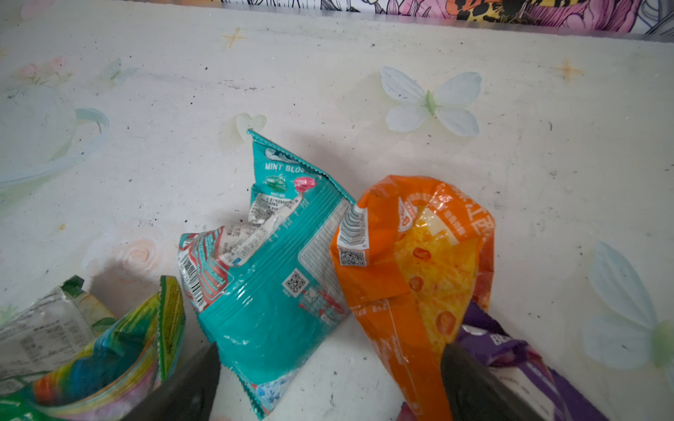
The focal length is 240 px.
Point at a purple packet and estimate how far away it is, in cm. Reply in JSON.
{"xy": [513, 361], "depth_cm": 12.0}
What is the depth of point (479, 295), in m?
0.147
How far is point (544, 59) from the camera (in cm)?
25.1
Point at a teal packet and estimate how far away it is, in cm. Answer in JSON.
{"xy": [260, 284], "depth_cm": 13.3}
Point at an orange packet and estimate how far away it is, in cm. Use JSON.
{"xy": [413, 244], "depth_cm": 13.7}
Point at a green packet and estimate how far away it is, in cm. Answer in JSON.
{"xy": [80, 319], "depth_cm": 15.6}
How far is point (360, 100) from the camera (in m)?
0.248
